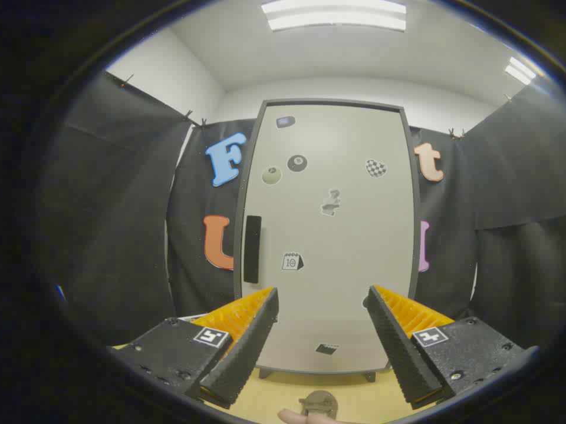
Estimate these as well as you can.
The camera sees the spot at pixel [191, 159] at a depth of 120.3 cm.
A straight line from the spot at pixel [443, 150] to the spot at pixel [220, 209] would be 141.2 cm long.
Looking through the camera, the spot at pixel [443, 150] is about 77.5 cm away.
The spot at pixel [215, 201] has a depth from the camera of 111.2 cm.
